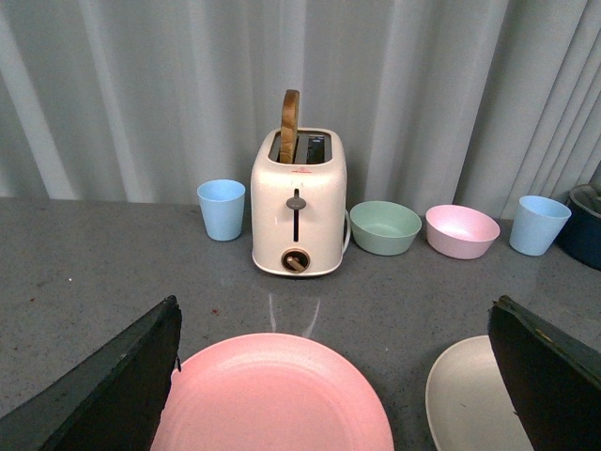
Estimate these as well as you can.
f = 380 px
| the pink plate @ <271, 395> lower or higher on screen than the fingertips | lower |
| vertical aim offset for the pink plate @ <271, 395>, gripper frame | 28.3 cm down |
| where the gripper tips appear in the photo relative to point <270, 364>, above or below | above |
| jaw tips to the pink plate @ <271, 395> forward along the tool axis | 18.1 cm |
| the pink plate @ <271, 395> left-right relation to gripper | left |
